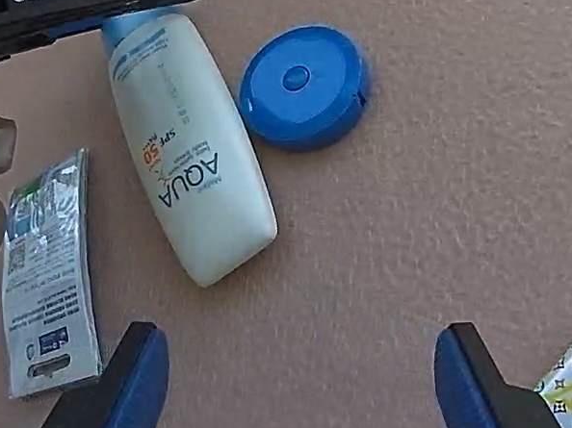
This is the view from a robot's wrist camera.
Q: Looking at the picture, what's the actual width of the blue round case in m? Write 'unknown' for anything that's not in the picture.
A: 0.049 meters
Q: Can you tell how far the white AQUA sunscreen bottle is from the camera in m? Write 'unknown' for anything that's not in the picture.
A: 0.210 meters
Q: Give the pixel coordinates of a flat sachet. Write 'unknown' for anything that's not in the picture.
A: column 51, row 275
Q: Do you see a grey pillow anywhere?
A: nope
